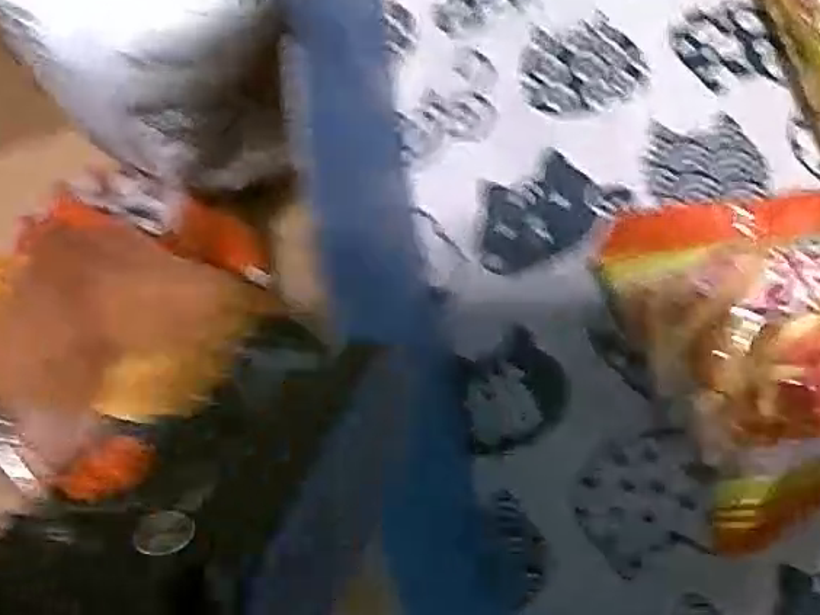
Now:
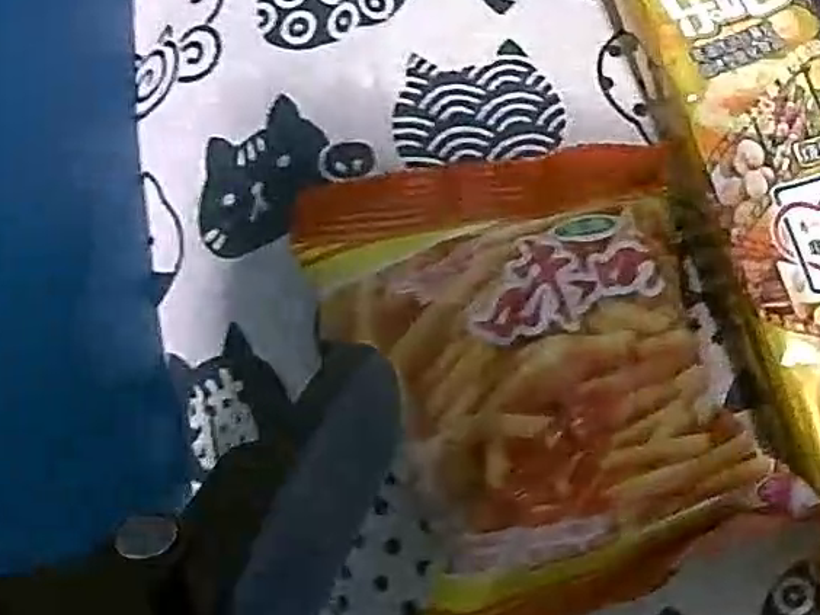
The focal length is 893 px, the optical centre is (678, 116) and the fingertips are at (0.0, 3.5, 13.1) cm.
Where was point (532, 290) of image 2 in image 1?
[786, 282]
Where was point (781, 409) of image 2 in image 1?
out of view
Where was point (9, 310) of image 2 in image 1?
[369, 308]
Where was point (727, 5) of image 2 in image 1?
out of view
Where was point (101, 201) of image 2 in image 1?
[392, 229]
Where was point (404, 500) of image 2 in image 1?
[673, 448]
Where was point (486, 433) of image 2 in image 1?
[757, 383]
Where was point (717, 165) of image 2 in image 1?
out of view
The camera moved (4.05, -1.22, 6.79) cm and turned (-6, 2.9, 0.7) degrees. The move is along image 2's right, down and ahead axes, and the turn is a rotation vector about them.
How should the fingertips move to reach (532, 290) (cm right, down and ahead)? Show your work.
Same point in image 1: (786, 282)
Lens distortion: small
Without the rotation = (786, 282) rotated by (6, -2.9, -0.7) degrees = (741, 185)
Shift in x = 741 − 532 = 209 px
Pixels from centre = 741 − 678 = 63 px
Depth = (focal length × move right − pixels from centre × move ahead) / shift = (893 × 4.05 − 63 × 6.79) / 209 = (3616.65 − 427.77) / 209 = 3188.88 / 209 = 15.3 cm
Right of the camera = (x − centre x) × depth / focal length = (532 − 678) × 15.3 / 893 = -2.5 cm
Down from the camera = (y − centre y) × depth / focal length = (290 − 116) × 15.3 / 893 = 3.0 cm
From the fingertips = (right, down, depth) − fingertips = (-2.5, 3.0, 15.3) − (0.0, 3.5, 13.1) = (-2.5, -0.5, 2.2) cm
Is that point where the fingertips would close? no
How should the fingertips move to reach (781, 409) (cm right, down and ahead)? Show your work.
Same point in image 1: out of view, so can't triangulate
Estimated depth ≈ 16.5 cm
Right of the camera ≈ 2.0 cm
Down from the camera ≈ 5.6 cm
From the fingertips = (right, down, depth) − fingertips = (2.0, 5.6, 16.5) − (0.0, 3.5, 13.1) = (2.0, 2.1, 3.4) cm
Is that point where the fingertips would close? no
